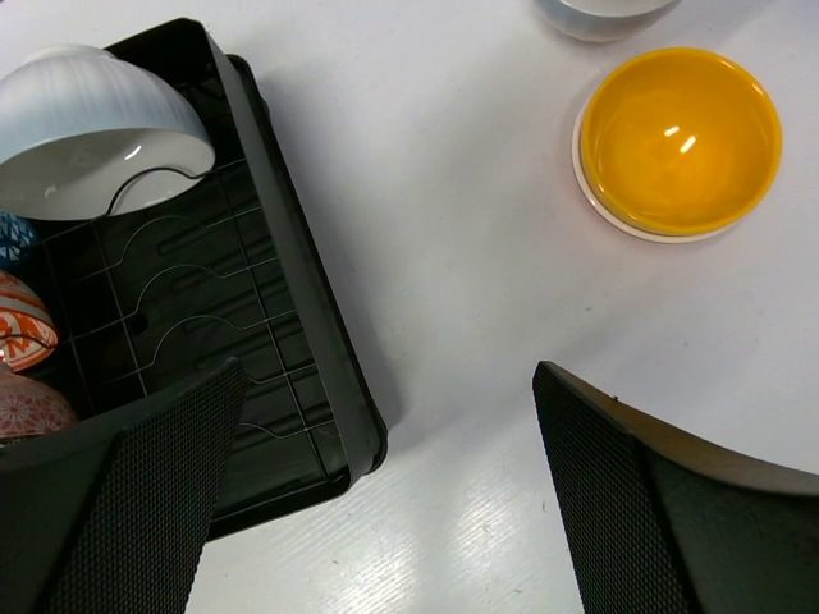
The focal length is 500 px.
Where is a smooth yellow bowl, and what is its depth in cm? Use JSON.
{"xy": [678, 138], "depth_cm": 32.0}
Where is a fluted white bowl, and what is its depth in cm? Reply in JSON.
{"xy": [103, 120], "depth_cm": 23.8}
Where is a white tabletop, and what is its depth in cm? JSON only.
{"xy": [448, 192], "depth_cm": 36.7}
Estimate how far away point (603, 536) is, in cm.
9.6
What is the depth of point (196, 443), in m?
0.115
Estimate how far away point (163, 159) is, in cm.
31.6
